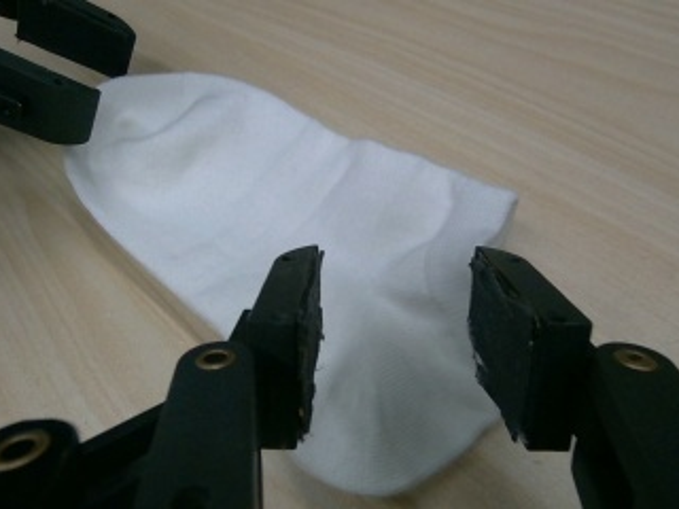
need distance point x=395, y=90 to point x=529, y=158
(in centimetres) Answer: 6.2 centimetres
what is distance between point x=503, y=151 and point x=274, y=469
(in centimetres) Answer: 12.7 centimetres
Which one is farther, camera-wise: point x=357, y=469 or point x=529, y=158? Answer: point x=529, y=158
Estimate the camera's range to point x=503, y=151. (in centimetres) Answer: 16.3 centimetres
